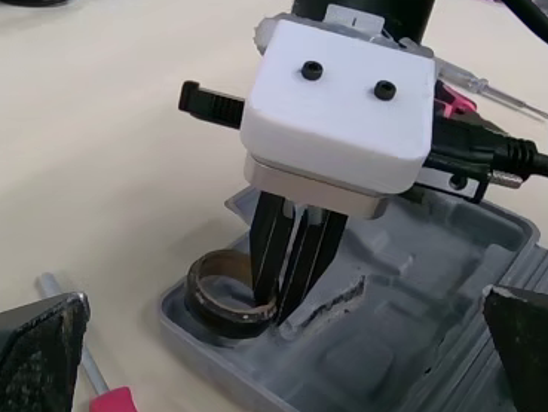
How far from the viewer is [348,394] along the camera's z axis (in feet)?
0.770

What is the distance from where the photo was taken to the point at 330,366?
243mm

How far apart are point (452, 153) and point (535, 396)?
78 mm

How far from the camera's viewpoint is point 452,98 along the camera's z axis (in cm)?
46.1

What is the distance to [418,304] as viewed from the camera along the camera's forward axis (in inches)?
11.10

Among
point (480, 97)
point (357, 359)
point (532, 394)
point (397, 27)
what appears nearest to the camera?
point (532, 394)

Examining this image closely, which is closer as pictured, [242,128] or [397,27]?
[242,128]

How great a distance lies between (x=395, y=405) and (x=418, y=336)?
1.54 inches

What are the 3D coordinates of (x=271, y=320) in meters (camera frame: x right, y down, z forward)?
(-0.001, 0.048, 0.245)

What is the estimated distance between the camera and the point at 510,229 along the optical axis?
1.087ft

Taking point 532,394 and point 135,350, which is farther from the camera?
point 135,350

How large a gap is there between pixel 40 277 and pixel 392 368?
0.165 m

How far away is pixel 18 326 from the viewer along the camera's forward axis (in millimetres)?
73

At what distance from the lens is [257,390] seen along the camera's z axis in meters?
0.222

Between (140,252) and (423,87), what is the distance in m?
0.180

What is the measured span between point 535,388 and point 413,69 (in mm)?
95

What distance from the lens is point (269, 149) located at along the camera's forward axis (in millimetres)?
141

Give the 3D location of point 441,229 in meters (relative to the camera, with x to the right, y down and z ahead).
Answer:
(0.094, 0.014, 0.336)

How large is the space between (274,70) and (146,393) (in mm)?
141

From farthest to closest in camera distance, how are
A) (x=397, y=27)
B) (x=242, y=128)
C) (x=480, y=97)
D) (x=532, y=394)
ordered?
(x=480, y=97), (x=397, y=27), (x=242, y=128), (x=532, y=394)

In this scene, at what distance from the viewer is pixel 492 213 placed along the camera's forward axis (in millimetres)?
343

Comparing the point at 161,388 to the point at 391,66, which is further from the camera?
the point at 161,388

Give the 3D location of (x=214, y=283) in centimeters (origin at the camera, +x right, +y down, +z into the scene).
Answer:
(-2.7, 3.5, 26.6)
